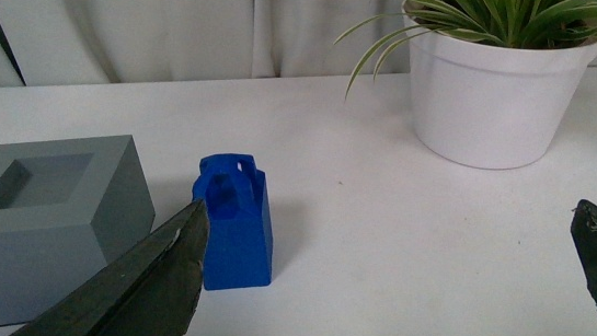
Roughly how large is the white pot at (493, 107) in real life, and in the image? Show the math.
True size ≈ 14.3 cm
Opposite edges: (411, 98), (568, 106)
Size in pixels = √((568 − 411)² + (106 − 98)²) = 157 px
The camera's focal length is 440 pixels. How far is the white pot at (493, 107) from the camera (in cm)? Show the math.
Depth = focal length × true size ÷ size in pixels = 440 × 14.3 ÷ 157 = 40.1 cm
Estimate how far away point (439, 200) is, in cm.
38.4
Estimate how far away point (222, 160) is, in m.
0.276
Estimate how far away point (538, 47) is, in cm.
39.0
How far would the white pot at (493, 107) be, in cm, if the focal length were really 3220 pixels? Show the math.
Depth = focal length × true size ÷ size in pixels = 3220 × 14.3 ÷ 157 = 293.3 cm
